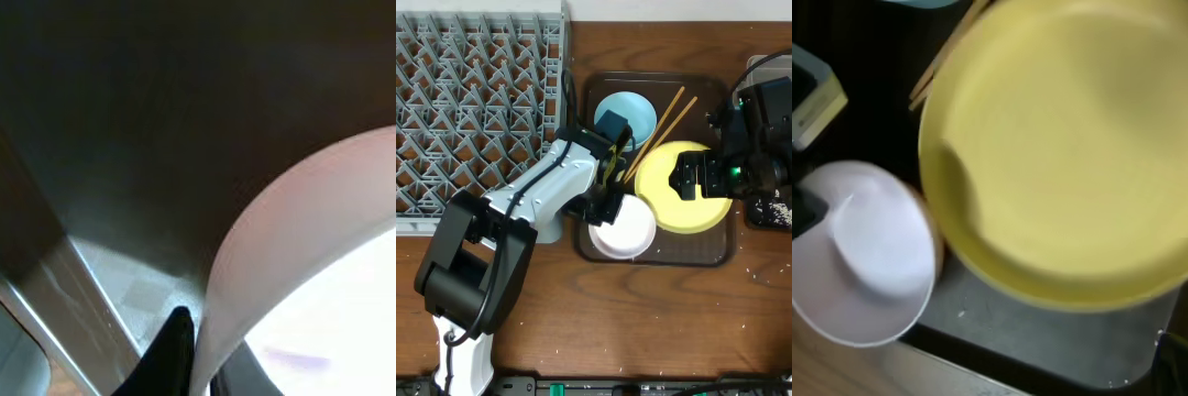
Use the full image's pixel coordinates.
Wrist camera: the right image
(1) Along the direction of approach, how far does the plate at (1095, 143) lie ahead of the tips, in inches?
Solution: ~6.5 inches.
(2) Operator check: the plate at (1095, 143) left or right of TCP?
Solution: Right.
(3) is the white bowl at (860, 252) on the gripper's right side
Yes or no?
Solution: No.
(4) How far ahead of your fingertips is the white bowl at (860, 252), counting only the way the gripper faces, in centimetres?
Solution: ~19.6 centimetres.
